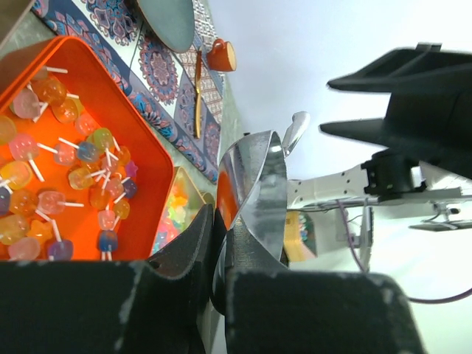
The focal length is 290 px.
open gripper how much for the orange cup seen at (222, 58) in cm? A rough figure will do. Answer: Best guess: 6 cm.
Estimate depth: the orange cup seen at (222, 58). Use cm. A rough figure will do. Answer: It's about 64 cm away.
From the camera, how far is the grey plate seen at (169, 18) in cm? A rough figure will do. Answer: Close to 48 cm.
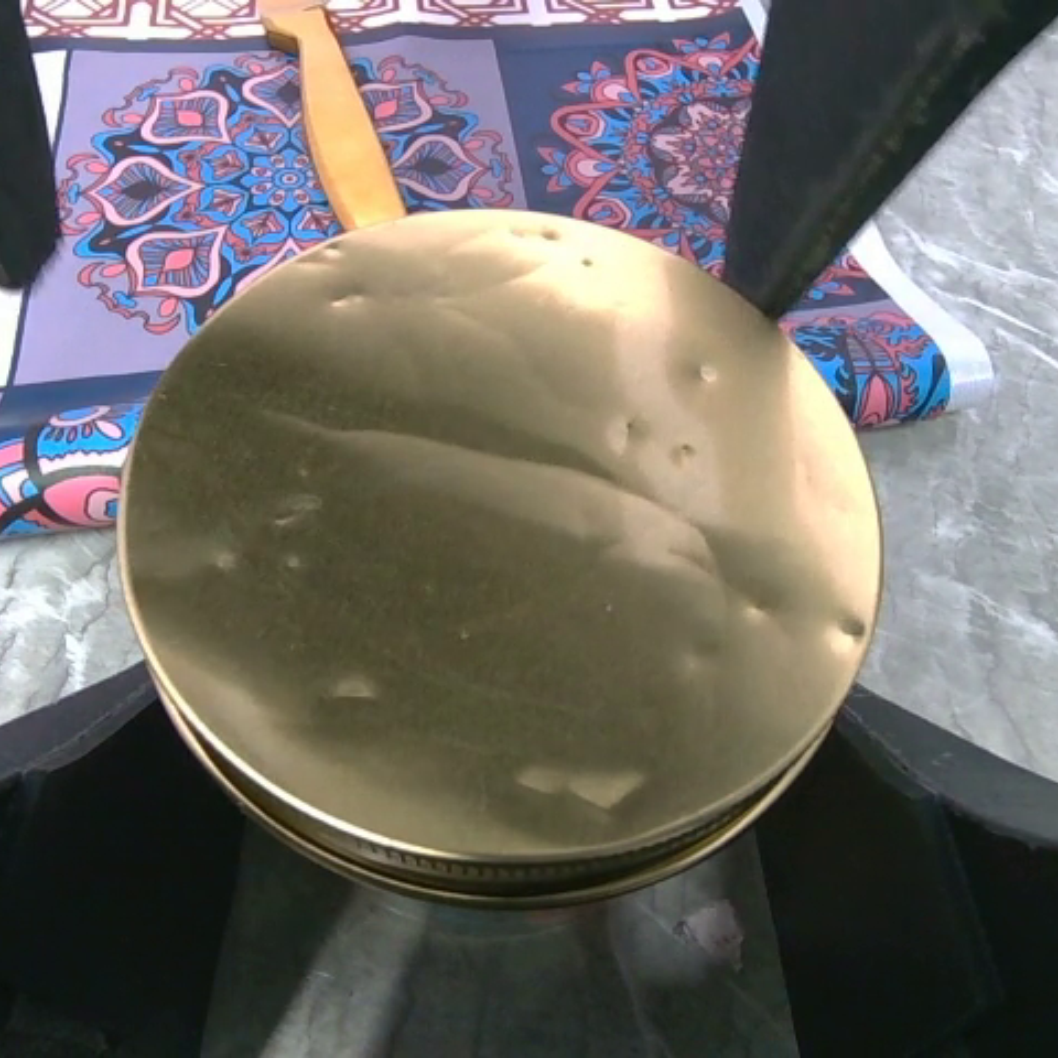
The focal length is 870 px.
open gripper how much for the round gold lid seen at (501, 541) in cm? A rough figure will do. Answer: Best guess: 8 cm.
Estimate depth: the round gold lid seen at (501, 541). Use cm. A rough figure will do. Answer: It's about 9 cm away.
